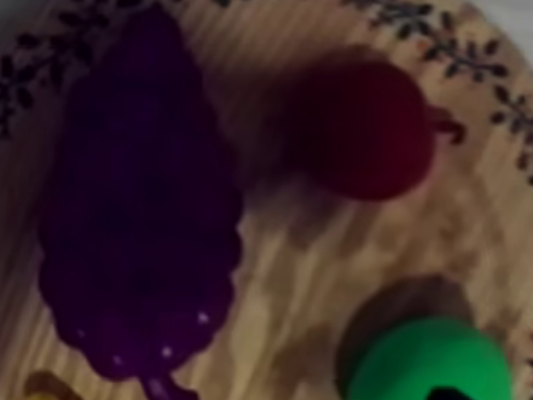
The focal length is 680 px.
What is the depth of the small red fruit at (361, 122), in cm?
22.0
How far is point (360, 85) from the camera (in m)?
0.205
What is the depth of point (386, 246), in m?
0.259
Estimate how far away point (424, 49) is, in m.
0.235
